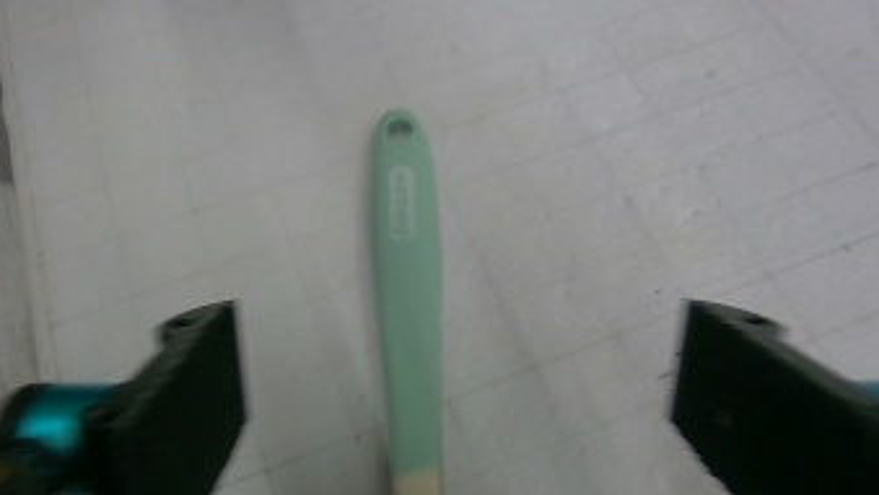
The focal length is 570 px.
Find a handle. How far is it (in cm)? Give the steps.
Location: (408, 299)
Endpoints: (385, 367), (439, 364)
Span in pixels = √((439 - 385)² + (367 - 364)²) = 54 px
Actual span ≈ 1.4 cm
Distance from the camera = focal length × actual span / span in pixels = 570 × 1.4 / 54 = 14.8 cm
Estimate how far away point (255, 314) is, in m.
0.153
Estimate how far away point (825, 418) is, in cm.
6.5
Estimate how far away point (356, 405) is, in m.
0.143
